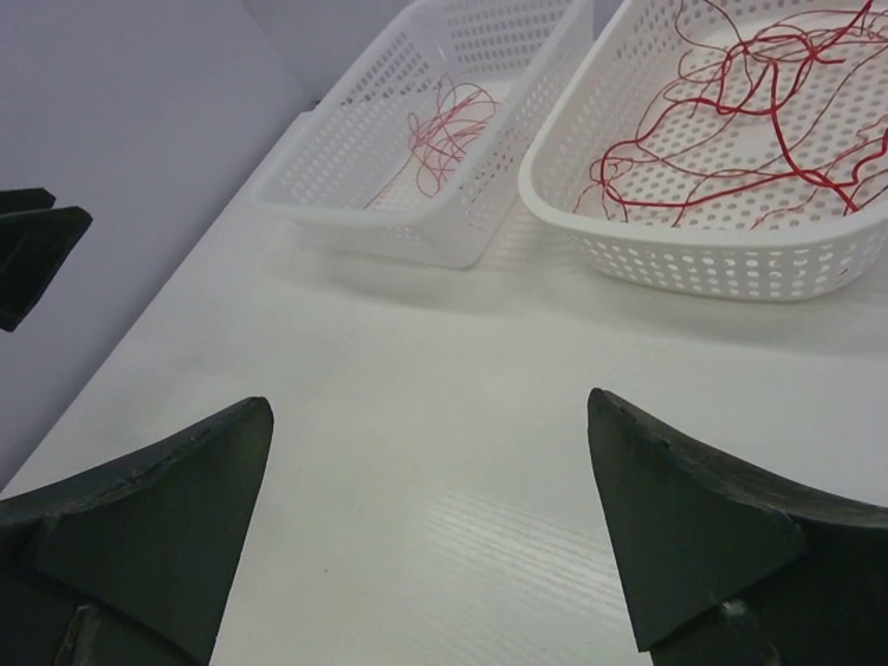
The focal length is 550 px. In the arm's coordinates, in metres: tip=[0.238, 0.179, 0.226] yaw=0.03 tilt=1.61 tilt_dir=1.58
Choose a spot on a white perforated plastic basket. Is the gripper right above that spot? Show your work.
White perforated plastic basket: pixel (812, 250)
Spot straight below the gripper: (618, 613)
Error right in the image ≈ 0.147 m
Error up in the image ≈ 0.129 m
Image right, in the arm's axes = (cos(yaw), sin(yaw)) = (cos(0.03), sin(0.03)) = (1.000, 0.030)
Image up, in the arm's axes = (-sin(yaw), cos(yaw)) = (-0.030, 1.000)
Move = error right · image right + error up · image up = 0.147 · (1.000, 0.030) + 0.129 · (-0.030, 1.000) = (0.143, 0.133) m
Target = tip + move = (0.238, 0.179) + (0.143, 0.133) = (0.381, 0.312) m
Distance to move = √(0.143² + 0.133²) = 0.195 m
Lined up (within 0.02 m)? 0.195 ≥ 0.02, so no
